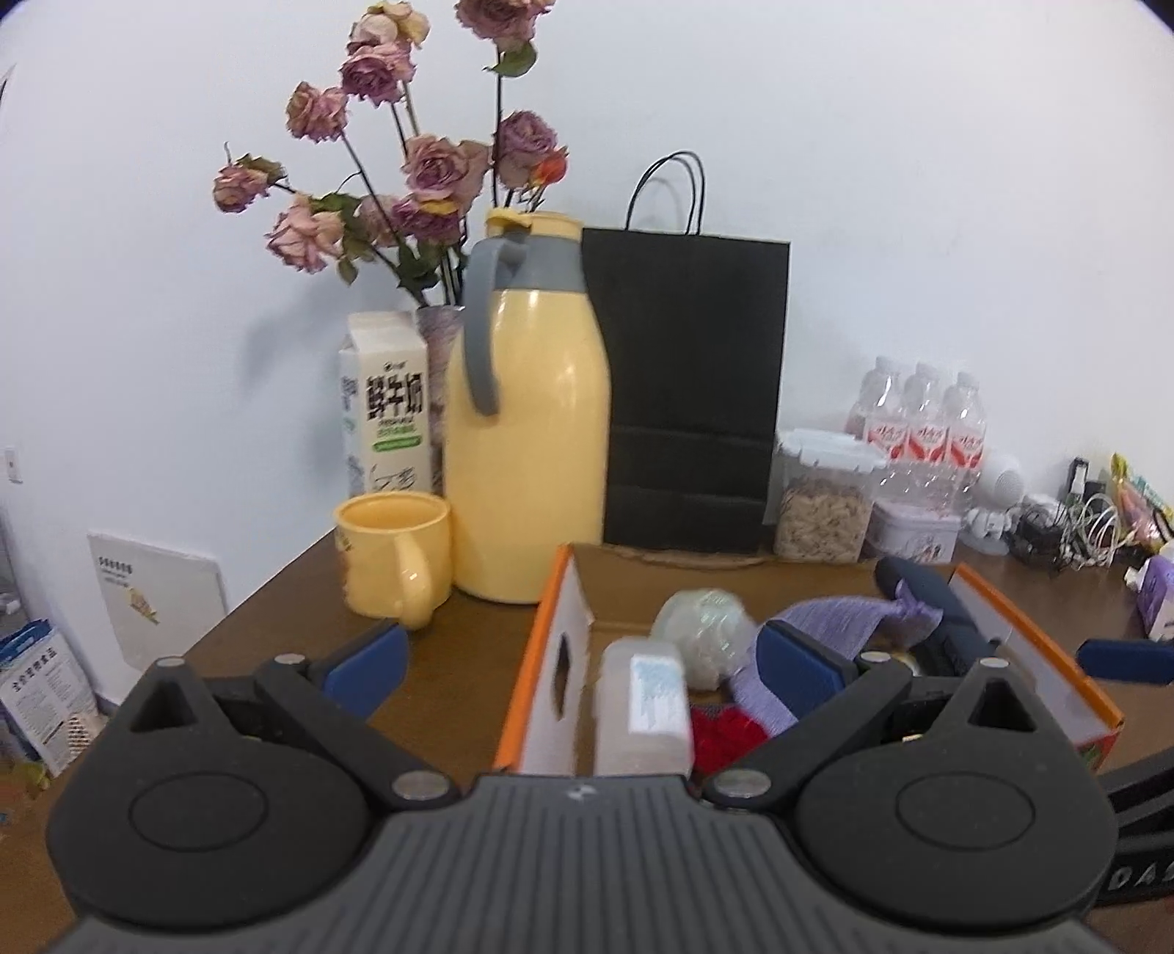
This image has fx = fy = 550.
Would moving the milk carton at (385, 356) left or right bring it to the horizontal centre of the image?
right

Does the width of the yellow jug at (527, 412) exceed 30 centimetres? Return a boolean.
False

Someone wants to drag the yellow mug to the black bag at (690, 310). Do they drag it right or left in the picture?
right

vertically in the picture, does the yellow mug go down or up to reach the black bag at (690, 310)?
up

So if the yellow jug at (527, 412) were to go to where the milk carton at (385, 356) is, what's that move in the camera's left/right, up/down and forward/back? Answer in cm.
left by 14.5; up by 6.8; forward by 7.8

